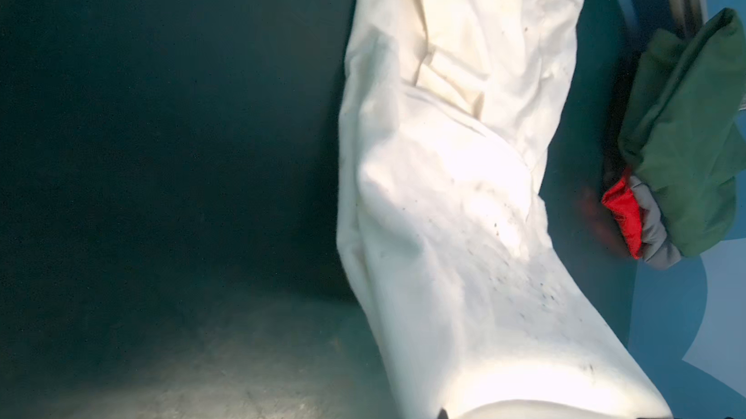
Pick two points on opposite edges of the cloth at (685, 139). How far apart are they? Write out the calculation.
Real span ≈ 30.0 cm
Endpoints: (680, 39), (691, 255)
Span in pixels = √((691 - 680)² + (255 - 39)²) = 216 px
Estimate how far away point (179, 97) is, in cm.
12.4
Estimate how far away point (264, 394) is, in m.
0.151
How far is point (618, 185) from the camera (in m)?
0.430
